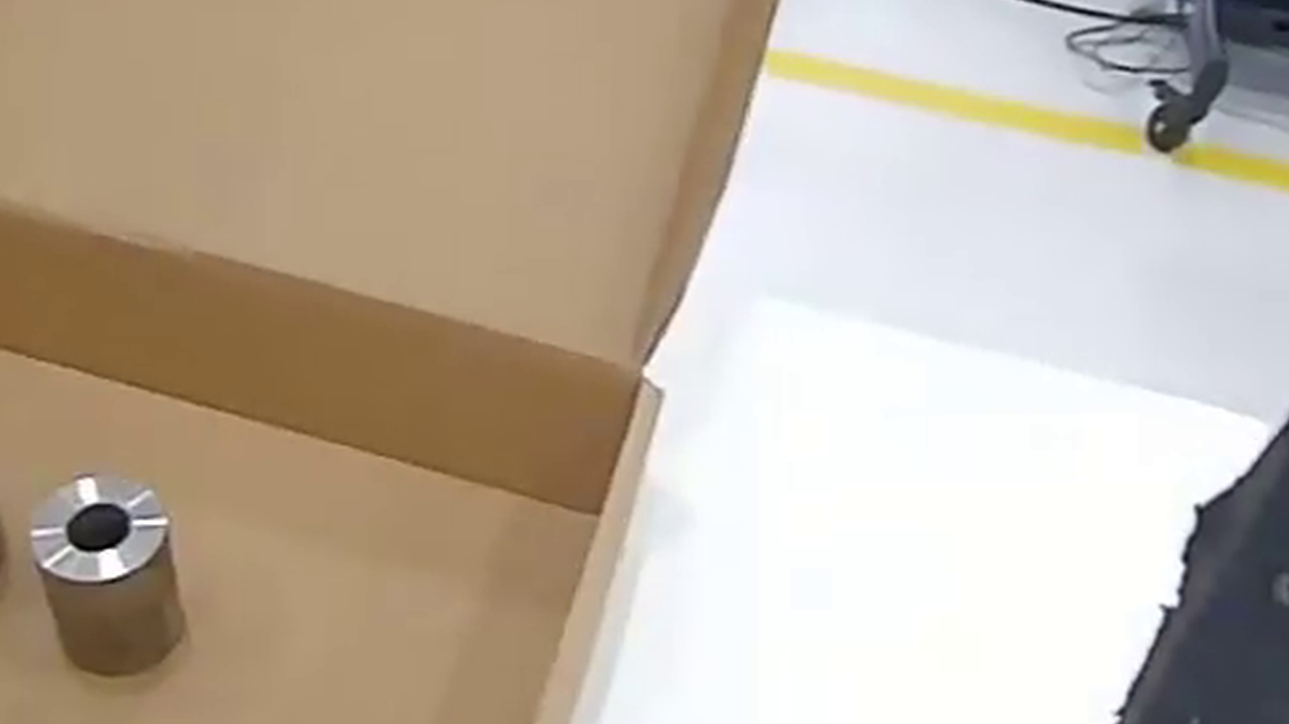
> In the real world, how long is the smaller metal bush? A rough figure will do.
62 millimetres
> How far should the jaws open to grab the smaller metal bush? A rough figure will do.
36 millimetres
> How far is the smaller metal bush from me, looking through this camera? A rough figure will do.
354 millimetres
